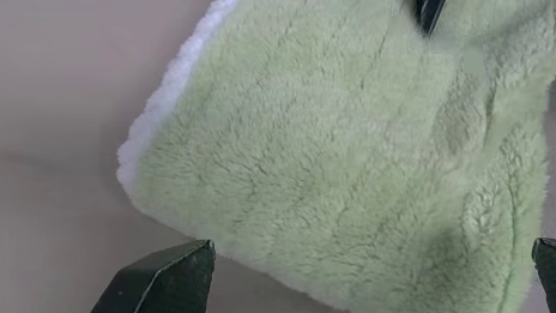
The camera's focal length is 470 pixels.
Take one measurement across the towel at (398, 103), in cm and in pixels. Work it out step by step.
Actual size ~ 11.5 cm
Endpoints: (181, 51), (543, 138)
Size in pixels = sqrt((543 - 181)**2 + (138 - 51)**2) = 372 px
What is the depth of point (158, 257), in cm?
8.6
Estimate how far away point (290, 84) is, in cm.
13.3
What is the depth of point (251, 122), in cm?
12.7
